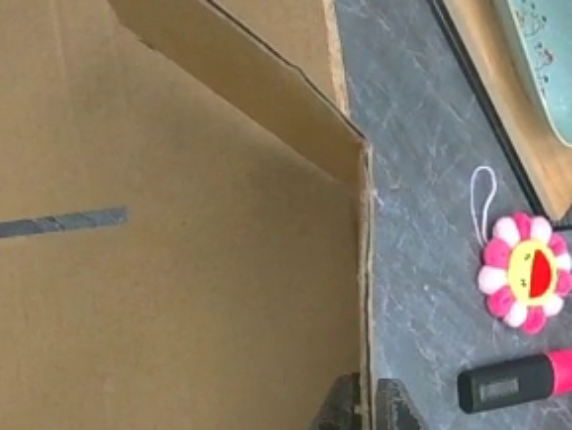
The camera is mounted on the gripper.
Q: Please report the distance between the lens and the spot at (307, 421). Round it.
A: Measured from the camera, the spot at (307, 421) is 16 cm away.
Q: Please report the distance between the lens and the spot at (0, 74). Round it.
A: Measured from the camera, the spot at (0, 74) is 20 cm away.
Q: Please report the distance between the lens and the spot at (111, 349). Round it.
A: Measured from the camera, the spot at (111, 349) is 18 cm away.
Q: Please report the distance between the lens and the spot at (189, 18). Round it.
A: Measured from the camera, the spot at (189, 18) is 16 cm away.
